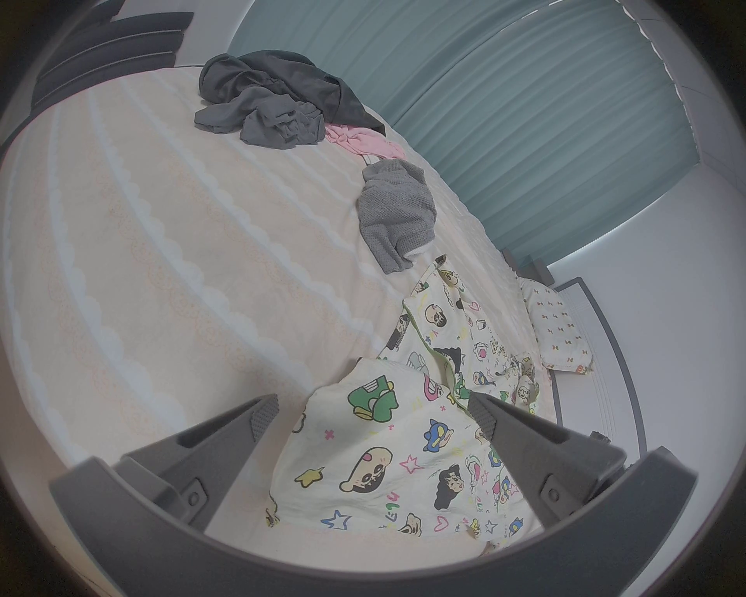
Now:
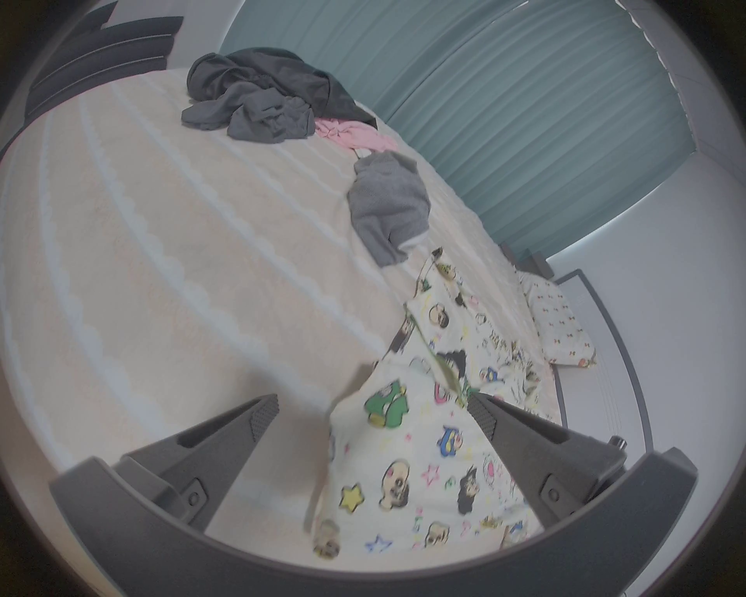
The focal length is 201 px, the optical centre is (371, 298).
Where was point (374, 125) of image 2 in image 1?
[383, 132]
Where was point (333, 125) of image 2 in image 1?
[343, 131]
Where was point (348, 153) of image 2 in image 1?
[357, 159]
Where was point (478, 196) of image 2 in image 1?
[481, 202]
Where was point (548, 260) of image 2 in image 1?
[549, 267]
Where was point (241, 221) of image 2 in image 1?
[257, 228]
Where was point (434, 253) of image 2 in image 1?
[437, 260]
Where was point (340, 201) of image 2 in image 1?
[350, 209]
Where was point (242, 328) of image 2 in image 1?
[261, 331]
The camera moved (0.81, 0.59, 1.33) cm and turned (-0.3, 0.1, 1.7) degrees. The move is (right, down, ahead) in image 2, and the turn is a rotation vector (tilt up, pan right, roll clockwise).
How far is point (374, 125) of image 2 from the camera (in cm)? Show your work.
In image 1: (383, 132)
Lens distortion: too large to triangulate
Depth ≈ 42.5 cm
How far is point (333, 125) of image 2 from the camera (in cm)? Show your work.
In image 1: (343, 131)
Lens distortion: too large to triangulate
Depth ≈ 36.5 cm
